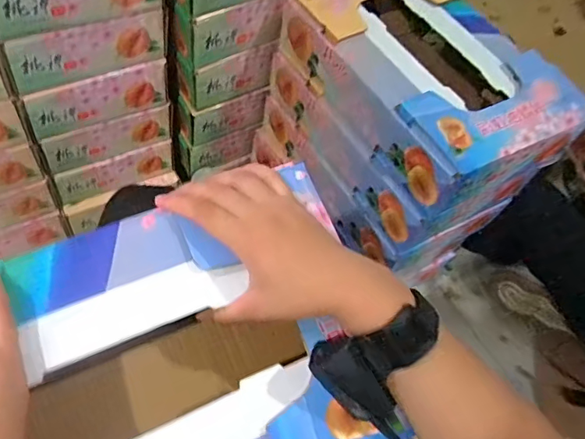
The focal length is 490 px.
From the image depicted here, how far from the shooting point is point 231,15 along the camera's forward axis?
2.608ft

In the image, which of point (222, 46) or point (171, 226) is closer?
point (171, 226)

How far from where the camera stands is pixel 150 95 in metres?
0.860

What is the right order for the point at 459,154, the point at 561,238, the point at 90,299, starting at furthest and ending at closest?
the point at 561,238 > the point at 459,154 > the point at 90,299

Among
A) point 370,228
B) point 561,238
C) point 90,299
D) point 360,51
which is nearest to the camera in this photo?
point 90,299

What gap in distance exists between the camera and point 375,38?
77.8 cm

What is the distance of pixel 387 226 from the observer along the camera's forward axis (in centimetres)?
81.0

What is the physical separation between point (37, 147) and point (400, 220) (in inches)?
24.14

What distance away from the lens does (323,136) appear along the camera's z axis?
0.865 m

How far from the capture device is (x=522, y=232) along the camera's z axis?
3.529 ft

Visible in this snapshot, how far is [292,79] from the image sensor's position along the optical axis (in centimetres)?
86.9

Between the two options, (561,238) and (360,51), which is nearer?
(360,51)

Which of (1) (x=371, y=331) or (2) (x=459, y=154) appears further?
(2) (x=459, y=154)

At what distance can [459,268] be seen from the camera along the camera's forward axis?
115.2 cm

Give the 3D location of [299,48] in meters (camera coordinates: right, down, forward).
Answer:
(0.006, -0.269, 0.825)

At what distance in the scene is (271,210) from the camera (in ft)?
1.276

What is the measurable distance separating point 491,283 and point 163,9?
85.9cm

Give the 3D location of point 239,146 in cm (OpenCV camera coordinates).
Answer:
(-11.8, -15.1, 105.7)

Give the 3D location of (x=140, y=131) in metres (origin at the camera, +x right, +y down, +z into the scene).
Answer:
(-0.291, -0.166, 0.921)

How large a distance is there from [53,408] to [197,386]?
0.129 metres

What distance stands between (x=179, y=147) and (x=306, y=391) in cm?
75.2

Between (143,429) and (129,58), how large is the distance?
23.67 inches
